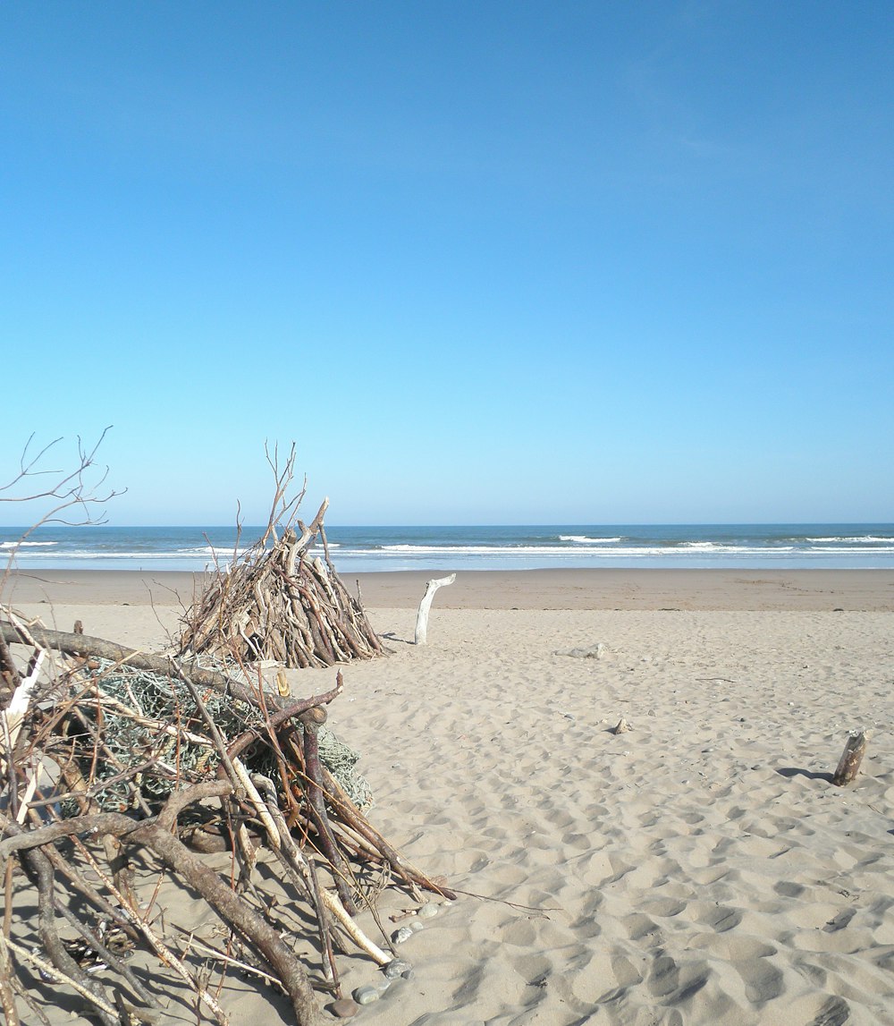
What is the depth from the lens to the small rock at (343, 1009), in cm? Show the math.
Edge pixels: (326, 1008), (359, 1006)
Actual span across the line of sight ≈ 9.6 cm
Apparent span = √((359 - 326)² + (1008 - 1006)²) = 33 px
Focal length ≈ 760 px
Distance from the camera = focal length · actual span / apparent span = 760 · 9.6 / 33 = 221.1 cm
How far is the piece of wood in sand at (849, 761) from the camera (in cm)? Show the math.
Edge pixels: (863, 730), (840, 786)
Actual span across the line of sight ≈ 33.0 cm
Apparent span = √((863 - 840)² + (786 - 730)²) = 61 px
Distance from the camera = focal length · actual span / apparent span = 760 · 33.0 / 61 = 411.1 cm
